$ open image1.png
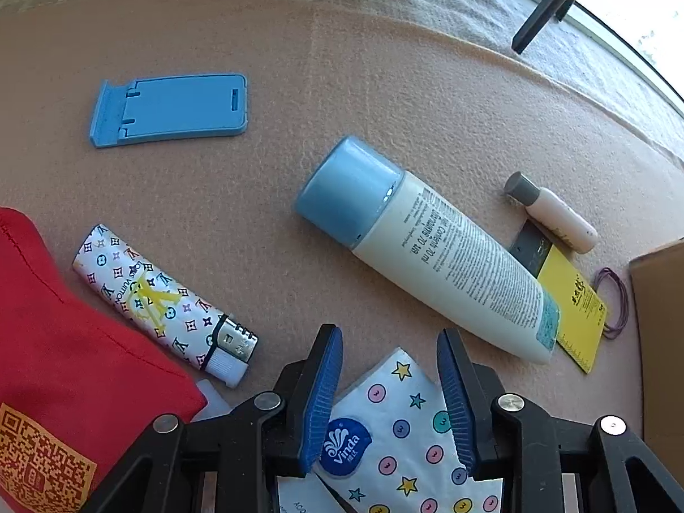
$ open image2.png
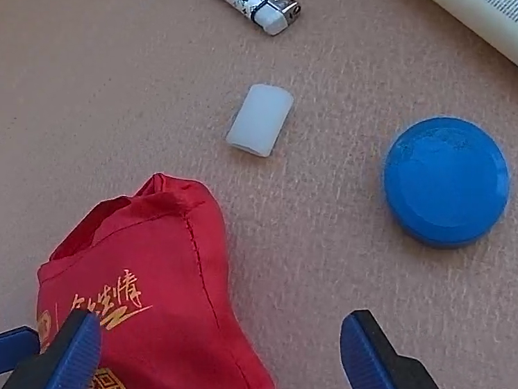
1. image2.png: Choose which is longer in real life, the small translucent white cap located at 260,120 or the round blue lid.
The round blue lid.
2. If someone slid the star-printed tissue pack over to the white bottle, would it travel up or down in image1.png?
Up.
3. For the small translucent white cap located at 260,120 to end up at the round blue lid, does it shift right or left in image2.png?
Right.
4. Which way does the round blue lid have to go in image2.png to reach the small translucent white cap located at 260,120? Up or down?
Up.
